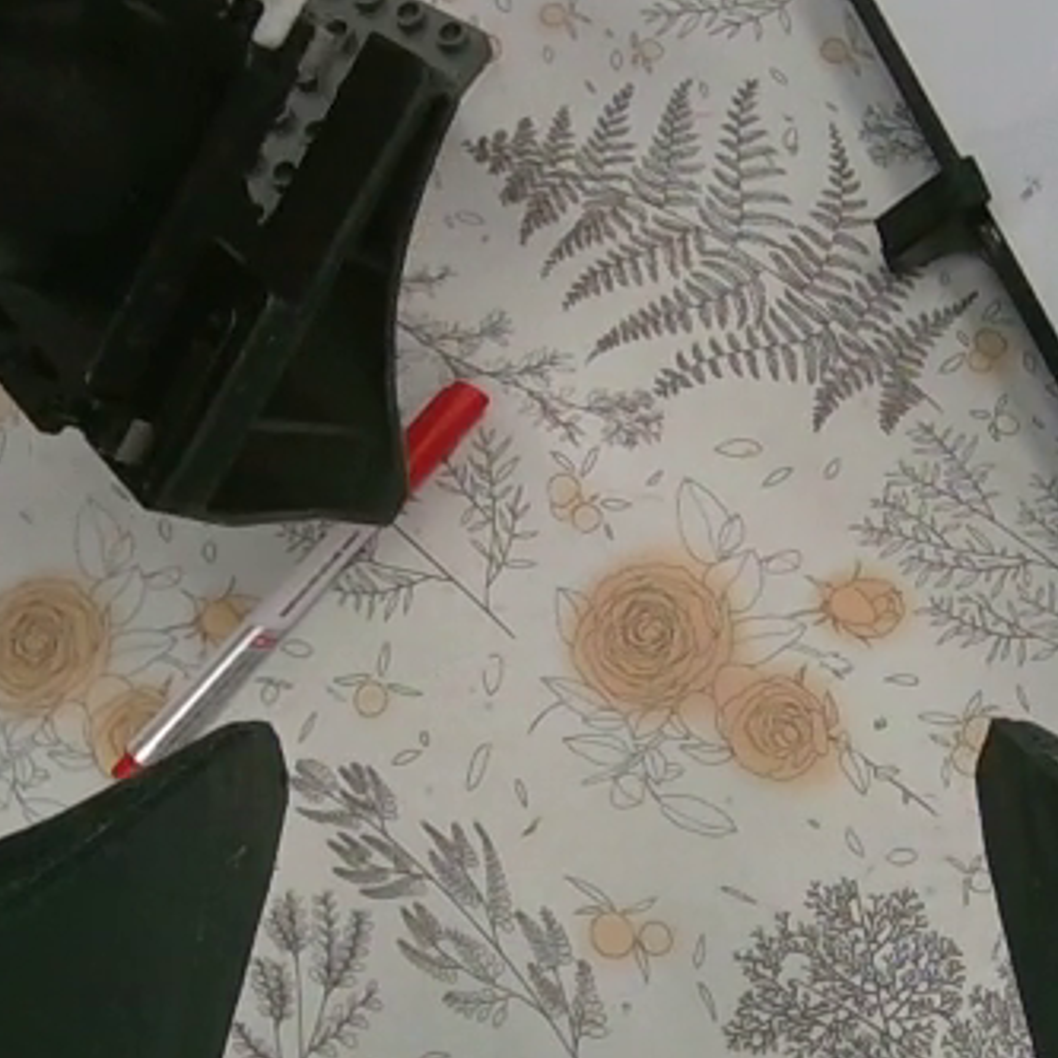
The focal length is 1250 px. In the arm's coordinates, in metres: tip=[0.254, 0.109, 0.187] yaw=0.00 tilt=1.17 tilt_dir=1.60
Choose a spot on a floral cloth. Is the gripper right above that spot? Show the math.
Floral cloth: pixel (633, 1037)
Spot straight below the gripper: (692, 869)
Error right in the image ~ -0.015 m
Error up in the image ~ -0.040 m
Image right, in the arm's axes = (cos(yaw), sin(yaw)) = (cos(0.00), sin(0.00)) = (1.000, 0.000)
Image up, in the arm's axes = (-sin(yaw), cos(yaw)) = (0.000, 1.000)
Move = error right * image right + error up * image up = -0.015 * (1.000, 0.000) + (-0.040) * (0.000, 1.000) = (-0.015, -0.040) m
Goal = tip + move = (0.254, 0.109) + (-0.015, -0.040) = (0.239, 0.069) m
Length of the move = sqrt((-0.015)**2 + (-0.040)**2) = 0.043 m
Lined up (within 0.02 m)? 0.043 >= 0.02, so no
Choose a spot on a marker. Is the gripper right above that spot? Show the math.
Marker: pixel (452, 414)
Spot straight below the gripper: (692, 869)
Error right in the image ~ -0.065 m
Error up in the image ~ 0.123 m
Image right, in the arm's axes = (cos(yaw), sin(yaw)) = (cos(0.00), sin(0.00)) = (1.000, 0.000)
Image up, in the arm's axes = (-sin(yaw), cos(yaw)) = (0.000, 1.000)
Move = error right * image right + error up * image up = -0.065 * (1.000, 0.000) + 0.123 * (0.000, 1.000) = (-0.065, 0.123) m
Goal = tip + move = (0.254, 0.109) + (-0.065, 0.123) = (0.189, 0.232) m
Length of the move = sqrt((-0.065)**2 + 0.123**2) = 0.139 m
Lined up (within 0.02 m)? 0.139 >= 0.02, so no
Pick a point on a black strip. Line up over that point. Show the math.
Black strip: pixel (996, 249)
Spot straight below the gripper: (692, 869)
Error right in the image ~ 0.081 m
Error up in the image ~ 0.152 m
Image right, in the arm's axes = (cos(yaw), sin(yaw)) = (cos(0.00), sin(0.00)) = (1.000, 0.000)
Image up, in the arm's axes = (-sin(yaw), cos(yaw)) = (0.000, 1.000)
Move = error right * image right + error up * image up = 0.081 * (1.000, 0.000) + 0.152 * (0.000, 1.000) = (0.081, 0.152) m
Goal = tip + move = (0.254, 0.109) + (0.081, 0.152) = (0.335, 0.261) m
Length of the move = sqrt(0.081**2 + 0.152**2) = 0.172 m
Lined up before the move (within 0.02 m)? 0.172 >= 0.02, so no
